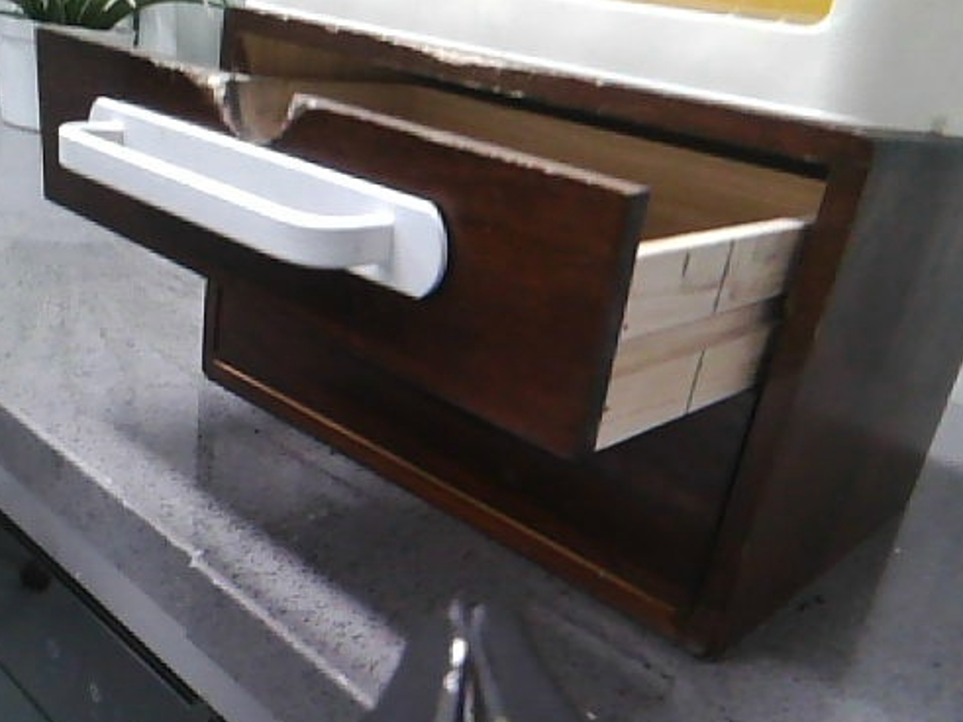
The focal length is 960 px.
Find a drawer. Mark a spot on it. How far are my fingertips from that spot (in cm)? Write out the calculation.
Where the fingertips would meet: pixel (472, 678), depth: about 11.7 cm
Drawer: pixel (587, 301), depth: about 26.8 cm
Ahead = object depth - fingertip depth = 26.8 - 11.7 = 15.1 cm
Right of the fingertips: about 3.3 cm
Down from the fingertips: about -6.4 cm
Straight-line distance = sqrt(ahead^2 + right^2 + down^2) = sqrt(15.1^2 + 3.3^2 + (-6.4)^2) = 16.7 cm
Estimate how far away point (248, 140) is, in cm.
34.9
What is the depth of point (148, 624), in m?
0.444
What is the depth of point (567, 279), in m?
0.270
